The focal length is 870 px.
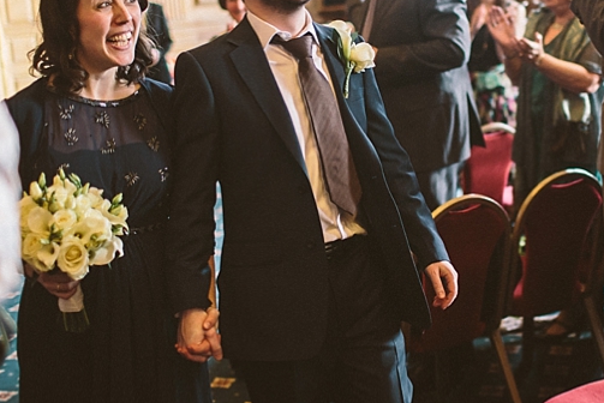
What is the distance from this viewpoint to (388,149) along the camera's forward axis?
2.35 meters

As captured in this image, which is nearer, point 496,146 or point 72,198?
point 72,198

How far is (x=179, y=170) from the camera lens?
2251 mm

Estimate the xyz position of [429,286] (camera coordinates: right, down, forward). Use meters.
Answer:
(0.36, 0.24, 2.46)

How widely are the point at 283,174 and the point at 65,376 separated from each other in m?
0.77

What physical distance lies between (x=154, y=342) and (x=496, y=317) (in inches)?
51.3

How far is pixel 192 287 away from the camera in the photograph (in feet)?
7.14

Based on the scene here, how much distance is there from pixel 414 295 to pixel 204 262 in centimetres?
54

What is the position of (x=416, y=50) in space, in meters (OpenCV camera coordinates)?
(0.47, -0.63, 3.59)

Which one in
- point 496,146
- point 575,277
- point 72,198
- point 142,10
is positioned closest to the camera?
point 72,198

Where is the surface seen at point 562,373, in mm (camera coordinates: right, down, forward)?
(1108, 734, 3682)

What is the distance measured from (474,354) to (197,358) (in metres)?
1.99

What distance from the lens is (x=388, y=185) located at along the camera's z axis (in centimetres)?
232

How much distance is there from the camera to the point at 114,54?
238cm

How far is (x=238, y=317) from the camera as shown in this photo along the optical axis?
2.22 metres

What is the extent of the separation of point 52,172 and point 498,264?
5.00ft

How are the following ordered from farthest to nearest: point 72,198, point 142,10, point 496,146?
point 496,146, point 142,10, point 72,198

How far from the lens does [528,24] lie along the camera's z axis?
4.36 m

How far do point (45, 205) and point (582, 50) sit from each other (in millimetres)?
2656

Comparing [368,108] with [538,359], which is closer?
[368,108]

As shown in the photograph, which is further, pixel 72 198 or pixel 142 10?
pixel 142 10

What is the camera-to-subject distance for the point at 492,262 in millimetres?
2994

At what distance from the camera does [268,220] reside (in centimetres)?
219
